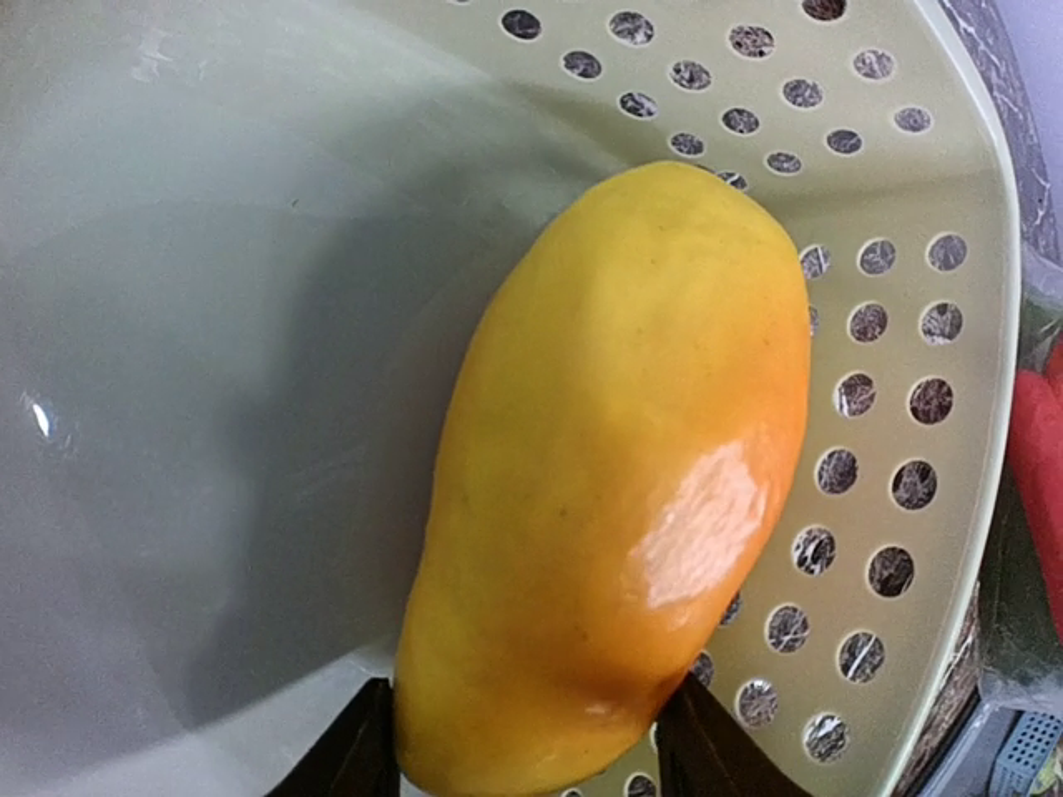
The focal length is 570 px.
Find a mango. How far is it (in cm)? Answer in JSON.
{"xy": [618, 455], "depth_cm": 6.2}
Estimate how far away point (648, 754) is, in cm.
8.0
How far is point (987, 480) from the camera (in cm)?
7.0
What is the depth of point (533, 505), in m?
0.07
